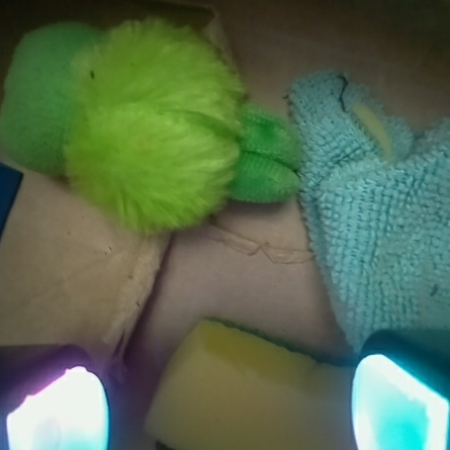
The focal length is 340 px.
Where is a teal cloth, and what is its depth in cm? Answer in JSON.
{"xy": [429, 237], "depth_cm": 8.4}
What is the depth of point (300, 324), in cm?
10.3
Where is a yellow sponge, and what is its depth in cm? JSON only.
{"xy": [250, 407], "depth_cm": 8.0}
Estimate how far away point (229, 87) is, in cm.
7.0
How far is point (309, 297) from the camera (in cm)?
10.3
